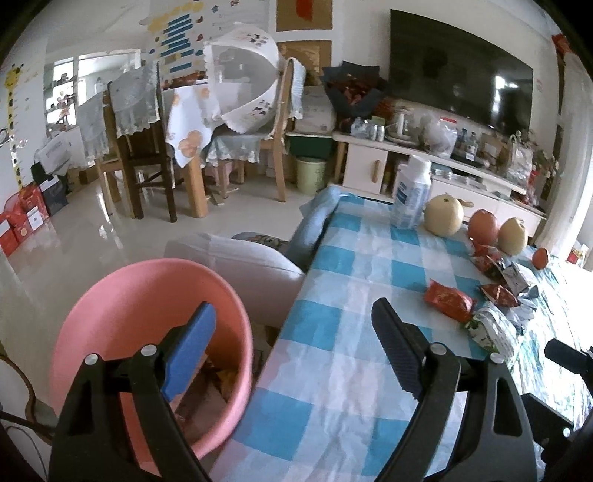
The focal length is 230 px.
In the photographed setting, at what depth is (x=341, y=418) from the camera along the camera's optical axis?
0.465ft

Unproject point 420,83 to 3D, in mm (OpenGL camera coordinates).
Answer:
(832, 1042, -1043)

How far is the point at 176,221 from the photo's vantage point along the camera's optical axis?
4.111 ft

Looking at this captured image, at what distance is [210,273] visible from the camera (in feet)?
0.659

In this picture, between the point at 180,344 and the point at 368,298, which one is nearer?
the point at 180,344

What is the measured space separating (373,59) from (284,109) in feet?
2.490

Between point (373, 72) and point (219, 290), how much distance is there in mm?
1573

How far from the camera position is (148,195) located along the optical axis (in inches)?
61.86

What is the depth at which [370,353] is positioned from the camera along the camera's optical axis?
0.194m

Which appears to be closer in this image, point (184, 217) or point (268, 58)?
point (268, 58)

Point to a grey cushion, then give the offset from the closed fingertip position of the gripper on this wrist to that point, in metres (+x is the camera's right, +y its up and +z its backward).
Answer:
[241, 267], offset (-0.069, 0.001, -0.167)

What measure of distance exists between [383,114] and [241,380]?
154.7 cm

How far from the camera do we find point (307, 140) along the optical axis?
1.354 meters

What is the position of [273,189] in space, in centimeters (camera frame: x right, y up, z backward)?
(-14.0, 38.1, -160.6)

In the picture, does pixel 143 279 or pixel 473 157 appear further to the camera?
pixel 473 157

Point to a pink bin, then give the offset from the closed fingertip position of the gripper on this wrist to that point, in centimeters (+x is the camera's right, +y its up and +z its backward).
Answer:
(122, 297), offset (-19.5, -2.8, -7.1)

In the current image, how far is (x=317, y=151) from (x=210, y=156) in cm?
67.1

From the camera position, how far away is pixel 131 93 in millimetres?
724

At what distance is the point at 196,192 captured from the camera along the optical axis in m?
1.187
